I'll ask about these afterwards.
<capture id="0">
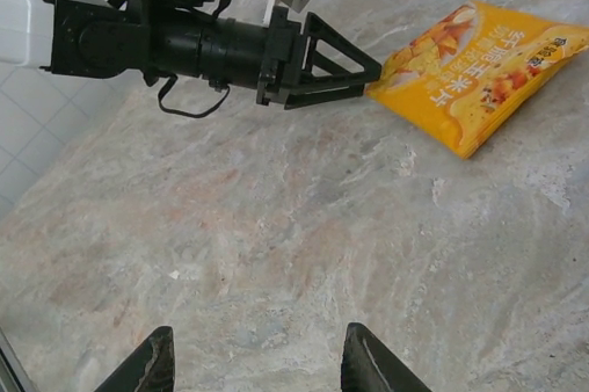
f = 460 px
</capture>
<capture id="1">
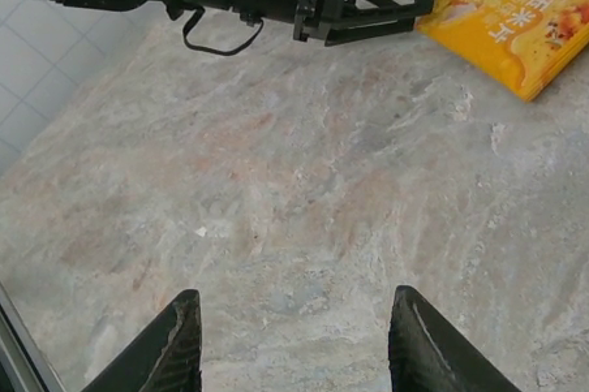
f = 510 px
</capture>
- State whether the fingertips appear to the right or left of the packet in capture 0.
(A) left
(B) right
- A
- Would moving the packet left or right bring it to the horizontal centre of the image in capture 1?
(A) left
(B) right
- A
